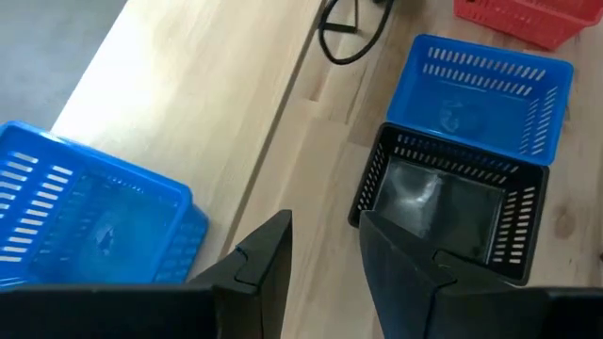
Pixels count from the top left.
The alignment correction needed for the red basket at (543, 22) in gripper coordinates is 25.2 cm to the right and 9.8 cm up.
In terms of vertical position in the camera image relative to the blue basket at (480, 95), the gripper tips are further down.
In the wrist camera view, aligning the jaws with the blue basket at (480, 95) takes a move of 20.0 cm to the right and 1.8 cm up.
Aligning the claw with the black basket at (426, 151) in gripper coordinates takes 11.9 cm to the right and 3.4 cm down.
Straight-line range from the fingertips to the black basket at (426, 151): 24.9 cm.
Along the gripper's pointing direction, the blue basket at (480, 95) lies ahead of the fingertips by 27.4 cm.
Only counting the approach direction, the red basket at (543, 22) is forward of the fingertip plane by 27.3 cm.
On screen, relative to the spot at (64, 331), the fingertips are higher.
